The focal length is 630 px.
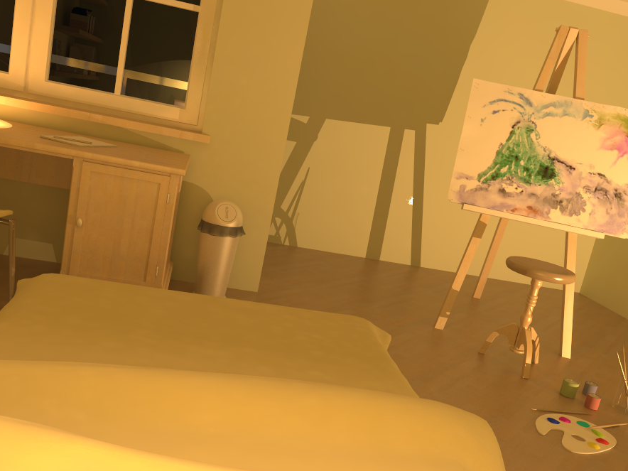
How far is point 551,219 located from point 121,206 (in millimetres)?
2345

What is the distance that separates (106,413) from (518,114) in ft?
10.1

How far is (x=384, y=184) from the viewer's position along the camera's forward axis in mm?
5100

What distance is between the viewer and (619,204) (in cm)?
357

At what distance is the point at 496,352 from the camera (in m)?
3.47

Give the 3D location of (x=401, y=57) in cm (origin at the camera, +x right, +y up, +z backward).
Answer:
(67, 137, -490)

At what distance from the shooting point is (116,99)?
3.44 metres

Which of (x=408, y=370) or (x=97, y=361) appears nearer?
(x=97, y=361)

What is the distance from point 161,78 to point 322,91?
1.67m

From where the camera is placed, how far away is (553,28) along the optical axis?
504 centimetres

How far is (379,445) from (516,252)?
4412 millimetres

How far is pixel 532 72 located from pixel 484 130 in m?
1.79

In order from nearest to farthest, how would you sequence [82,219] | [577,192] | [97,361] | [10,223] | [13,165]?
1. [97,361]
2. [10,223]
3. [82,219]
4. [13,165]
5. [577,192]

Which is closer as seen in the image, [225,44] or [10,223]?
[10,223]

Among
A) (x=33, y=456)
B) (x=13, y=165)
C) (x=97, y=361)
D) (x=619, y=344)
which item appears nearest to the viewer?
(x=33, y=456)

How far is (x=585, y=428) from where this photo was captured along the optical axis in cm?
269

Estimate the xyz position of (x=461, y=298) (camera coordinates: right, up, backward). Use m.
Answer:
(1.06, -0.45, -4.51)

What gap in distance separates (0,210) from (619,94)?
4.78 metres

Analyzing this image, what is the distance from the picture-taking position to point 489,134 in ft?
11.9

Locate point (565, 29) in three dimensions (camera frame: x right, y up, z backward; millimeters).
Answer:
(1441, 1178, -3642)

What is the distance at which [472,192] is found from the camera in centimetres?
362

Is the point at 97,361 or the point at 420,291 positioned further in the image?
the point at 420,291

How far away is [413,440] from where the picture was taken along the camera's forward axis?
135 cm
